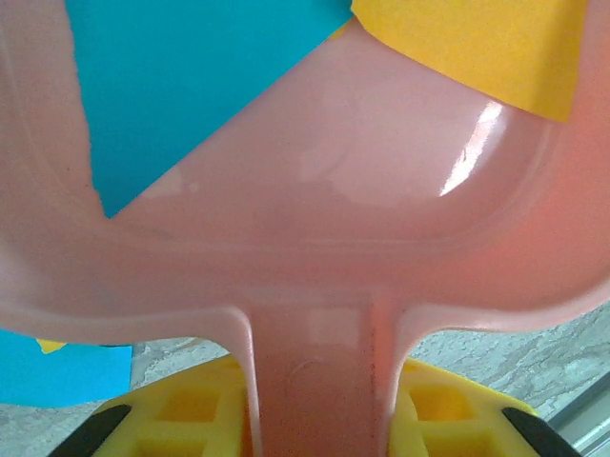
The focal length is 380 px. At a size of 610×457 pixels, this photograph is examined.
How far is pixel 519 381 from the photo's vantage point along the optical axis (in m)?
0.171

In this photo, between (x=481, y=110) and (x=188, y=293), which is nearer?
(x=188, y=293)

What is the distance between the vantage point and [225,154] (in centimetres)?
9.0

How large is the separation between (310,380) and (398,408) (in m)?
0.016

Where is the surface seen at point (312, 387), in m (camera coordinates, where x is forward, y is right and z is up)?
(0.065, 0.000, -0.028)

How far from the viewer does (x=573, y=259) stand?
74mm

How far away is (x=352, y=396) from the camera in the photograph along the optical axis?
0.212ft

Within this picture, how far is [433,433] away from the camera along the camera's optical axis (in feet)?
0.190

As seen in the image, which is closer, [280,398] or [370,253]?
[280,398]

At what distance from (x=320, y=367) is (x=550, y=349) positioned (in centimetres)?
14.6

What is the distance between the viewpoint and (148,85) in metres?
0.085

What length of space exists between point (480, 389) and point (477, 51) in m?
0.075

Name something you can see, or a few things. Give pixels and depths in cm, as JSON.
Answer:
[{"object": "pink dustpan", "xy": [315, 239], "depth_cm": 9.3}, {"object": "paper scraps", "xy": [172, 96], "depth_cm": 8.6}]

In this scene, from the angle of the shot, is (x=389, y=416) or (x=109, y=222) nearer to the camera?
(x=389, y=416)

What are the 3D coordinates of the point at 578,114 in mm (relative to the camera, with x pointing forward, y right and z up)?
(85, 62, 26)

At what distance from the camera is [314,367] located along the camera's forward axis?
64 mm

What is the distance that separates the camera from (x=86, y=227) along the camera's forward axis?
85mm

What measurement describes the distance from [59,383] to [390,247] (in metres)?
0.127
